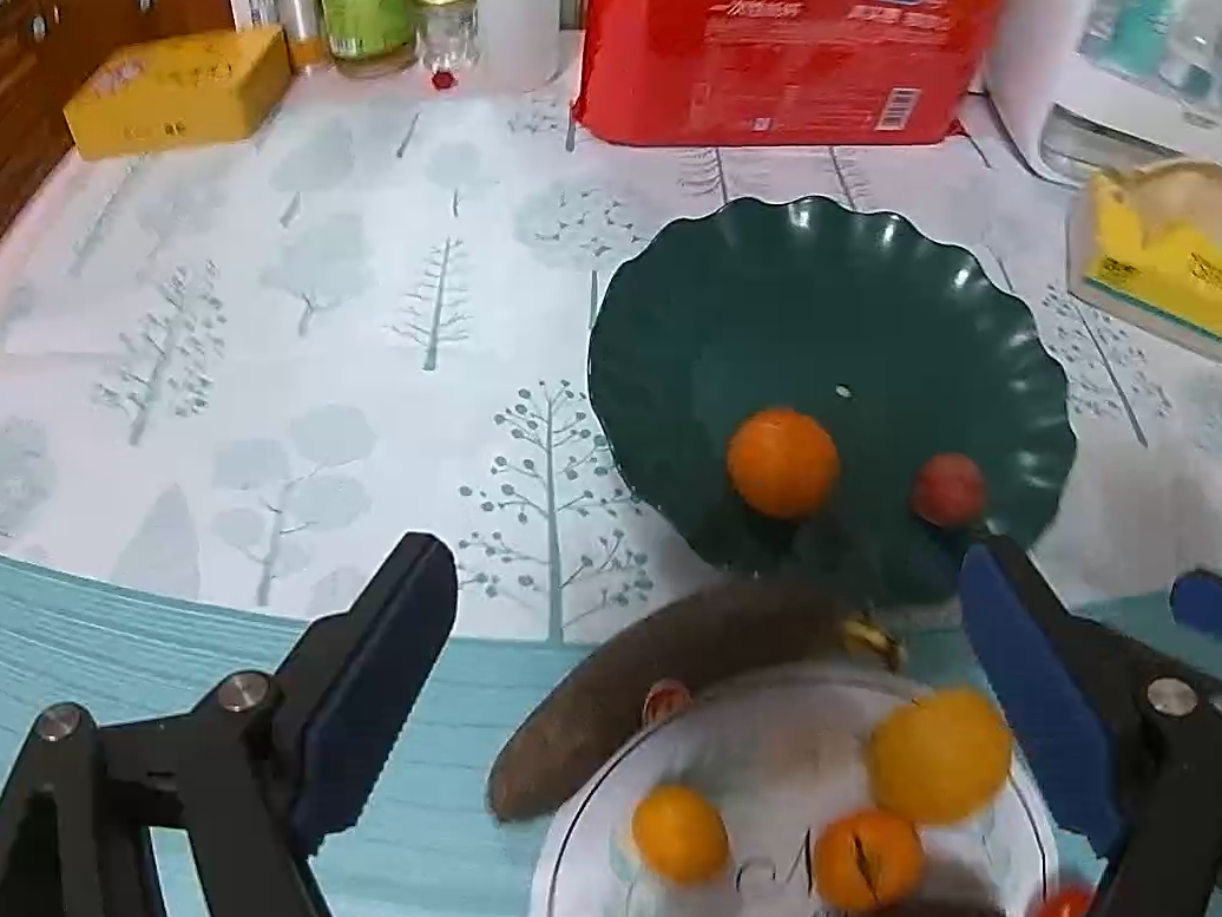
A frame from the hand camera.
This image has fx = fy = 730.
If I add a logo on one half, which half makes it overlap the yellow tissue pack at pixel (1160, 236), right or left?
Answer: right
Working up from the photo's lower edge, would the yellow tissue pack be met sooner than the bright orange tangerine at pixel (779, 459)?
Answer: no
Which way would you flick the bright orange tangerine at pixel (779, 459), right or left from the camera's view, to widen its gap to the yellow tissue pack?
Answer: left
